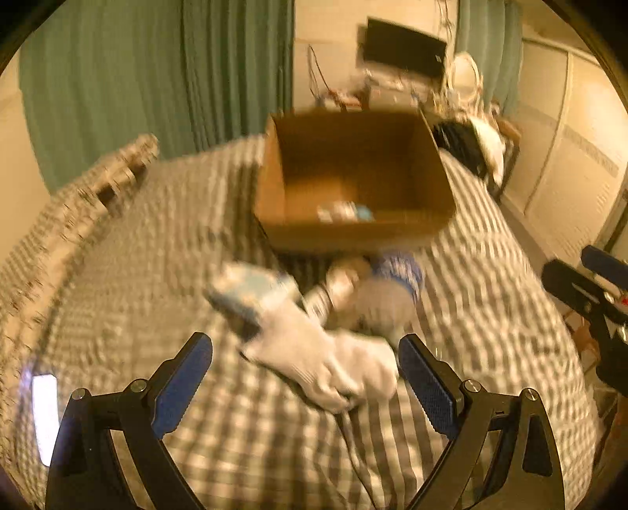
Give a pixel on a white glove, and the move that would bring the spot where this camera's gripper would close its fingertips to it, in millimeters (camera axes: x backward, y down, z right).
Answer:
(326, 360), offset (-42, 35, 17)

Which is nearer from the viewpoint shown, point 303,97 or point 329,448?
point 329,448

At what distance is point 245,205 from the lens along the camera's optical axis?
326 mm

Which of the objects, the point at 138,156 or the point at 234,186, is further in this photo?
the point at 138,156

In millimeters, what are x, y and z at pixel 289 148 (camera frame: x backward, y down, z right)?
(-342, -186, -23)

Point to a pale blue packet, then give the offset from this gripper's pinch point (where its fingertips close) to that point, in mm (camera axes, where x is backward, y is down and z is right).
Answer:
[247,290], offset (-74, -16, -49)

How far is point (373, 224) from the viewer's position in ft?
0.733

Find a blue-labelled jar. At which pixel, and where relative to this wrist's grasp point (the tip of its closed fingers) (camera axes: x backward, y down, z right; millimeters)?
(392, 282), offset (-77, -22, 79)

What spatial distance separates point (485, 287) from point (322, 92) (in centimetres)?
197.1

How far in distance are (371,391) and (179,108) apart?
211.9 centimetres

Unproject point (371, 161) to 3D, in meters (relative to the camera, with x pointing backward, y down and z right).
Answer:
(-0.361, -0.177, 0.110)

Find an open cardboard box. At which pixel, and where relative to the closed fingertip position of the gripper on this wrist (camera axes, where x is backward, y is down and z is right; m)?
[353,226], offset (-0.097, -0.074, 0.048)

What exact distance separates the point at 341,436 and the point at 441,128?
1.298 meters

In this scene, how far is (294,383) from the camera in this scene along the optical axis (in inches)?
7.06

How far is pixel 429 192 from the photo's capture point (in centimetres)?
27.4

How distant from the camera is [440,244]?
29.5 centimetres

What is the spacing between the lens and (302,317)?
196 mm

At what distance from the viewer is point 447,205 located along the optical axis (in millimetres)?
229

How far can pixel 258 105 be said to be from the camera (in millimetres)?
1704

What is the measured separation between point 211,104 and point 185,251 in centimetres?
201.3

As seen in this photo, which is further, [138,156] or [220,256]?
[138,156]
